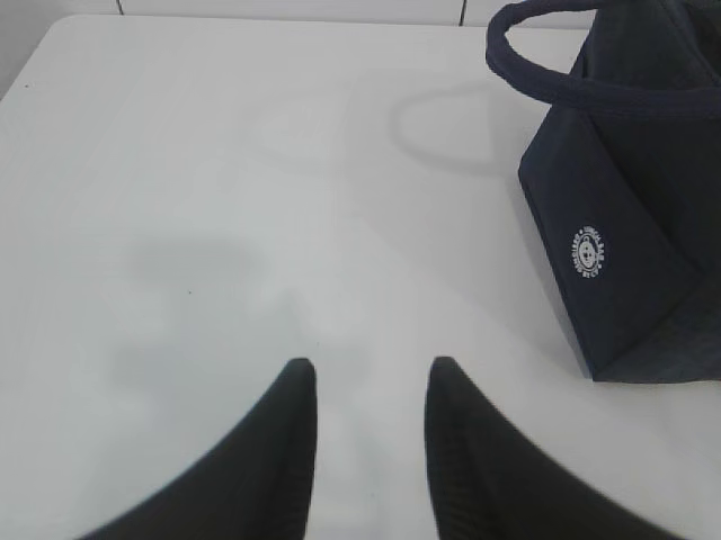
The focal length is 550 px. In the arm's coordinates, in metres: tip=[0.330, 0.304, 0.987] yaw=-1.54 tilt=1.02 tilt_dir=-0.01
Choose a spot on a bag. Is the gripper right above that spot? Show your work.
Bag: at (620, 173)
Going straight down, the gripper lands at: (342, 538)
Gap right in the image ≈ 0.117 m
Gap up in the image ≈ 0.132 m
Image right, in the arm's axes = (cos(yaw), sin(yaw)) = (cos(-1.54), sin(-1.54)) = (0.031, -1.000)
Image up, in the arm's axes = (-sin(yaw), cos(yaw)) = (1.000, 0.031)
Move = gap right × image right + gap up × image up = 0.117 × (0.031, -1.000) + 0.132 × (1.000, 0.031) = (0.136, -0.113) m
New position = tip + move = (0.330, 0.304) + (0.136, -0.113) = (0.466, 0.191) m
Distance to move = √(0.136² + (-0.113)²) = 0.177 m
Lined up (within 0.02 m)? 0.177 ≥ 0.02, so no
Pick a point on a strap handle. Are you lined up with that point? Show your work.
Strap handle: at (552, 87)
Going straight down, the gripper lands at: (342, 538)
Gap right in the image ≈ 0.077 m
Gap up in the image ≈ 0.145 m
Image right, in the arm's axes = (cos(yaw), sin(yaw)) = (cos(-1.54), sin(-1.54)) = (0.031, -1.000)
Image up, in the arm's axes = (-sin(yaw), cos(yaw)) = (1.000, 0.031)
Move = gap right × image right + gap up × image up = 0.077 × (0.031, -1.000) + 0.145 × (1.000, 0.031) = (0.147, -0.073) m
New position = tip + move = (0.330, 0.304) + (0.147, -0.073) = (0.477, 0.231) m
Distance to move = √(0.147² + (-0.073)²) = 0.164 m
Lined up (within 0.02 m)? 0.164 ≥ 0.02, so no
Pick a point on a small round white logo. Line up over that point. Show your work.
Small round white logo: at (587, 252)
Going straight down, the gripper lands at: (342, 538)
Gap right in the image ≈ 0.118 m
Gap up in the image ≈ 0.121 m
Image right, in the arm's axes = (cos(yaw), sin(yaw)) = (cos(-1.54), sin(-1.54)) = (0.031, -1.000)
Image up, in the arm's axes = (-sin(yaw), cos(yaw)) = (1.000, 0.031)
Move = gap right × image right + gap up × image up = 0.118 × (0.031, -1.000) + 0.121 × (1.000, 0.031) = (0.125, -0.114) m
New position = tip + move = (0.330, 0.304) + (0.125, -0.114) = (0.455, 0.190) m
Distance to move = √(0.125² + (-0.114)²) = 0.169 m
Lined up before moving (within 0.02 m)? 0.169 ≥ 0.02, so no
